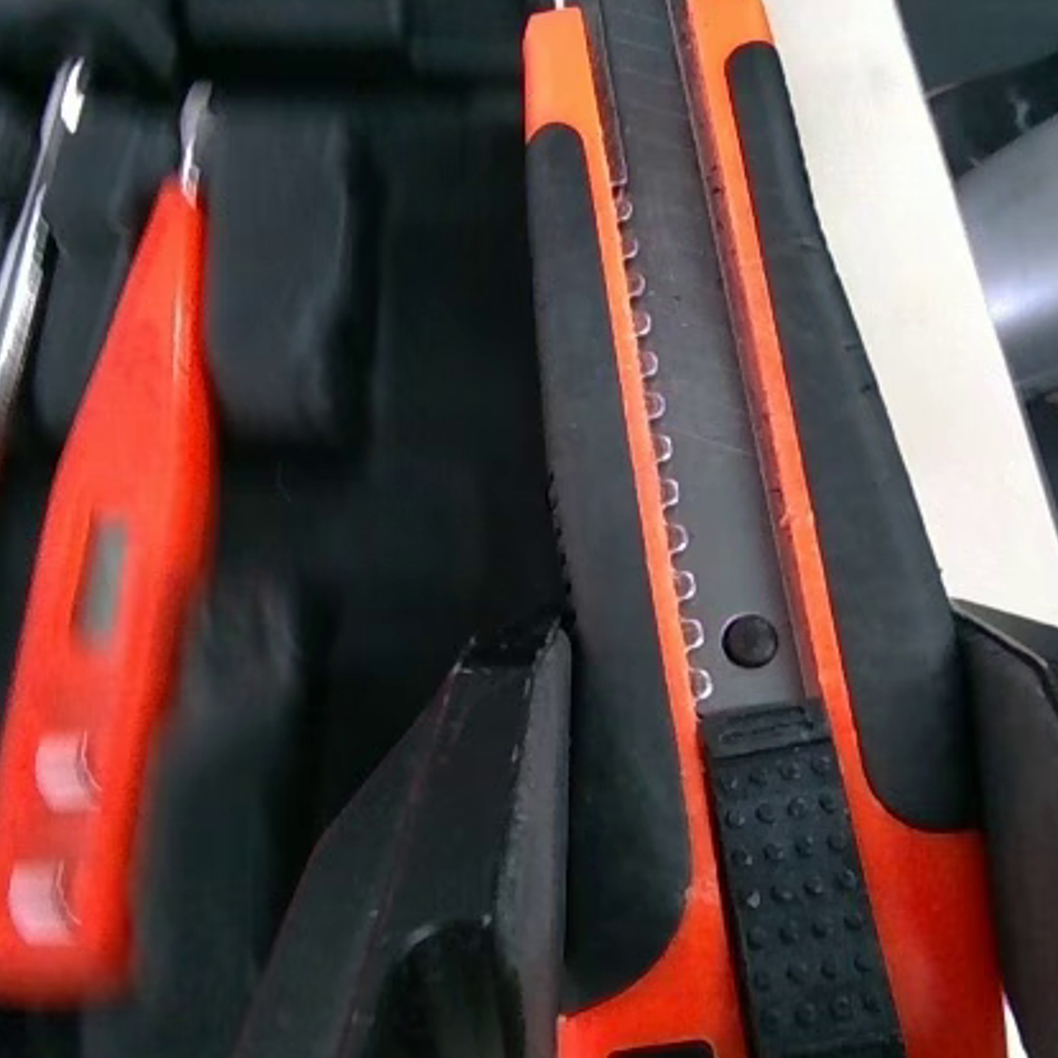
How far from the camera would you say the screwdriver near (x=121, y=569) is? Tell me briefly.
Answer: Close to 4.5 in.
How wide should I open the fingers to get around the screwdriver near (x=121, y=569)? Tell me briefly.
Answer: Around 0.7 in across.
